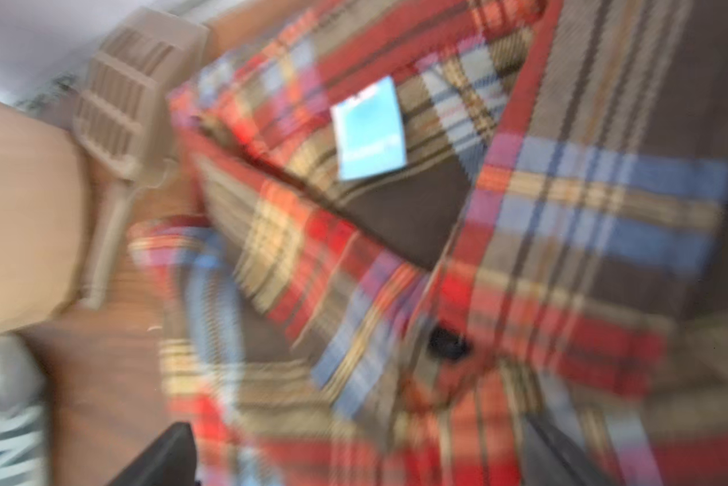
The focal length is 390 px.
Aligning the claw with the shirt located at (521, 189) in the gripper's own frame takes 50mm right and 47mm up.
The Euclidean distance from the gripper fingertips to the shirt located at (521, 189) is 79mm.
